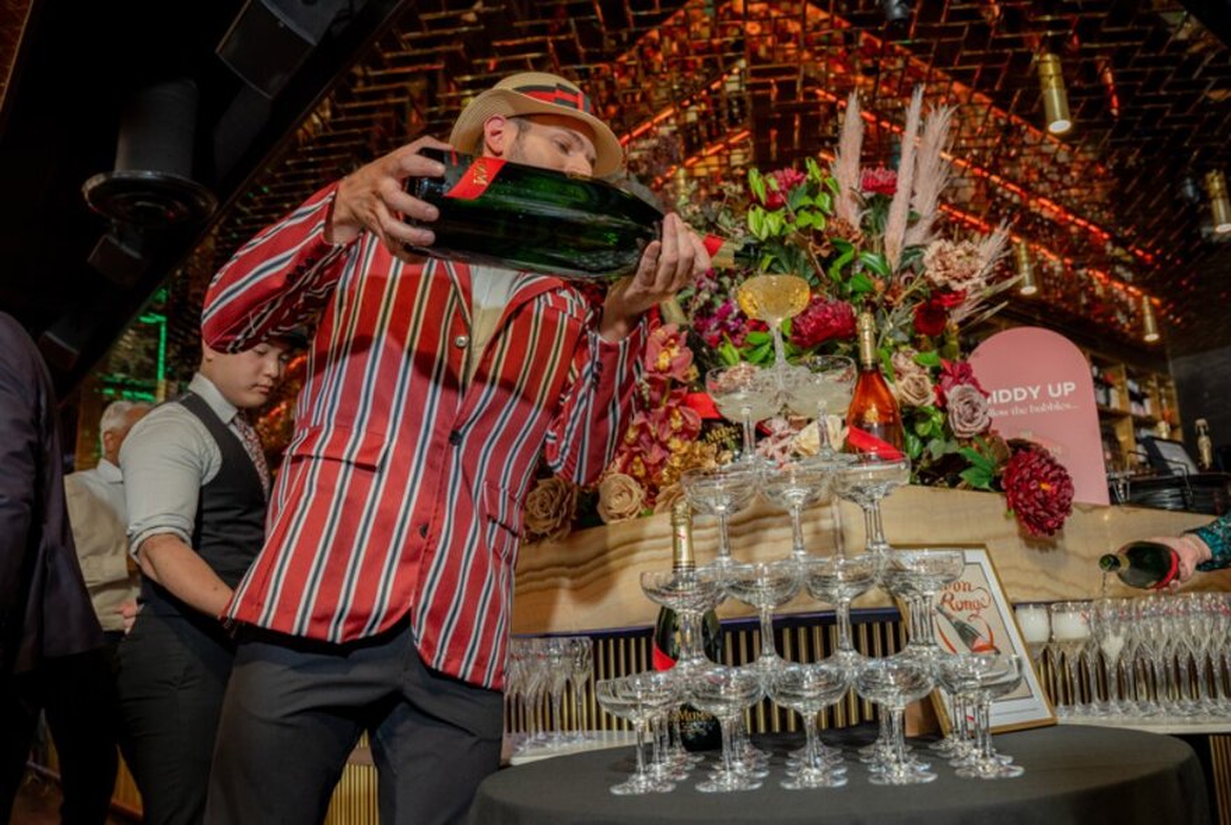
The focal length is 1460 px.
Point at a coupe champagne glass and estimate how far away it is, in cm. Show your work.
Location: (809, 705)
Edges: (809, 664), (816, 786)
Size in the image = √((816 - 809)² + (786 - 664)²) = 122 px
Real size ≈ 15.9 cm
Depth = focal length · real size / size in the image = 1460 · 15.9 / 122 = 190.3 cm
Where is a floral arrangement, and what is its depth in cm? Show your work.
Location: (847, 280)
Edges: (528, 502), (1006, 246)
Size in the image = √((1006 - 528)² + (502 - 246)²) = 542 px
Real size ≈ 110.6 cm
Depth = focal length · real size / size in the image = 1460 · 110.6 / 542 = 297.9 cm
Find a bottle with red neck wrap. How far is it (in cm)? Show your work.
Location: (543, 221)
Edges: (406, 188), (756, 257)
Size in the image = √((756 - 406)² + (257 - 188)²) = 357 px
Real size ≈ 50.4 cm
Depth = focal length · real size / size in the image = 1460 · 50.4 / 357 = 206.1 cm
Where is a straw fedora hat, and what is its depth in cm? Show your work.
Location: (537, 104)
Edges: (470, 101), (614, 133)
Size in the image = √((614 - 470)² + (133 - 101)²) = 148 px
Real size ≈ 25.0 cm
Depth = focal length · real size / size in the image = 1460 · 25.0 / 148 = 246.6 cm
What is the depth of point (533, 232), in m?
2.065
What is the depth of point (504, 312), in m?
2.337
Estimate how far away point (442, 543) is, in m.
2.196
